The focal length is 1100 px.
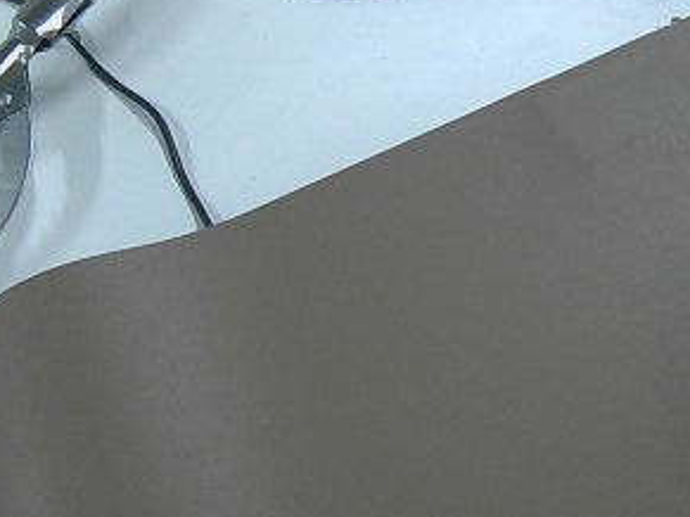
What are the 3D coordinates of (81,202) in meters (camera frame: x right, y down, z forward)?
(-0.111, -0.023, 0.496)

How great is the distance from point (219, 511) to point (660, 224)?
141 mm

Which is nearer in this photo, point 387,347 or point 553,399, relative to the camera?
point 553,399

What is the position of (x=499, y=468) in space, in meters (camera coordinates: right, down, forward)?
(0.038, 0.053, 0.273)

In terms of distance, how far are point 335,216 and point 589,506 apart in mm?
115

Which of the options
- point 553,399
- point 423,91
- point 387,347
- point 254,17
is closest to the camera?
point 553,399

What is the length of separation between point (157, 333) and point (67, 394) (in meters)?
0.029

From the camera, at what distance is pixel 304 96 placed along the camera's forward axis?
0.503m

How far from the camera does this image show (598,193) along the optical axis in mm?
310

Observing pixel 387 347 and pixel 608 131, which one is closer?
pixel 387 347

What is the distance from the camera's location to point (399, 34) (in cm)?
51.2

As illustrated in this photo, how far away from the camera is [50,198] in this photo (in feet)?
1.644

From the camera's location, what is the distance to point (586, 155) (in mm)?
318

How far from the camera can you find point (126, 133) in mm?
513

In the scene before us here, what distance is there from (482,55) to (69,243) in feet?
0.640

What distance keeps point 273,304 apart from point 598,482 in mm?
105

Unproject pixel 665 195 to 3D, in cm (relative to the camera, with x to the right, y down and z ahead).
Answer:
(9.0, -1.8, 30.4)

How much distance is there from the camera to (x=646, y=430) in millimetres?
268

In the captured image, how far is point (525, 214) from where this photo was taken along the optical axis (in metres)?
0.312

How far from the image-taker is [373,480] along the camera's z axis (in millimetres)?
279

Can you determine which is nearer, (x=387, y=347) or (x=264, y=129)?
(x=387, y=347)

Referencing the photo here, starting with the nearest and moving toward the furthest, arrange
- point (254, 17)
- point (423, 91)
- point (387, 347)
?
point (387, 347)
point (423, 91)
point (254, 17)

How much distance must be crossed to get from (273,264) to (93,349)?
5.5 centimetres
